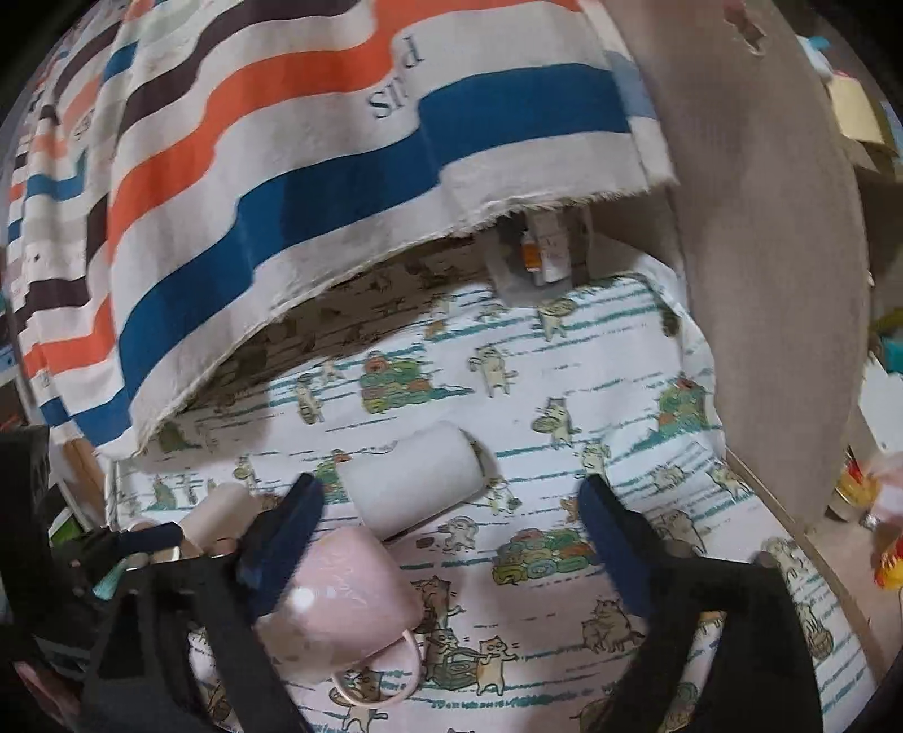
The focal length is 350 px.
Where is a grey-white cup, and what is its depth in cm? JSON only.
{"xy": [412, 485], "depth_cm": 26.7}
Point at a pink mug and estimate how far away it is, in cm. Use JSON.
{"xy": [338, 609], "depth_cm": 14.7}
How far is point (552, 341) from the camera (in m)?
0.306
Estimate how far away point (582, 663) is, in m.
0.137
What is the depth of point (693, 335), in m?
0.256
